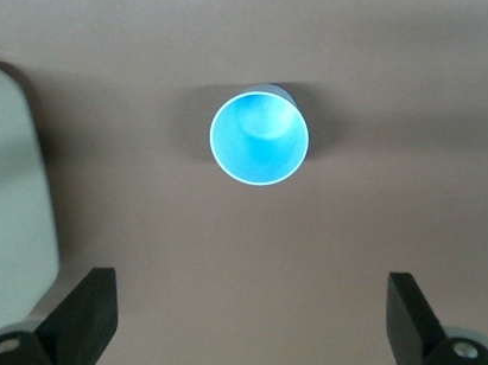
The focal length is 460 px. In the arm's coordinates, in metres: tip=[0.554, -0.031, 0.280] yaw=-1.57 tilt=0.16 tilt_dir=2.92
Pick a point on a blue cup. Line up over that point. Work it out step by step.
Blue cup: pixel (258, 133)
Spot straight below the gripper: (280, 117)
Error right in the picture ≈ -0.022 m
Error up in the picture ≈ -0.015 m
Picture right, in the arm's axes = (cos(yaw), sin(yaw)) = (cos(-1.57), sin(-1.57)) = (0.001, -1.000)
Picture up, in the arm's axes = (-sin(yaw), cos(yaw)) = (1.000, 0.001)
Move = error right × picture right + error up × picture up = -0.022 × (0.001, -1.000) + (-0.015) × (1.000, 0.001) = (-0.015, 0.022) m
New position = tip + move = (0.554, -0.031) + (-0.015, 0.022) = (0.539, -0.009) m
Length of the move = √((-0.015)² + 0.022²) = 0.027 m
Lined up before moving (within 0.02 m)? 0.027 ≥ 0.02, so no
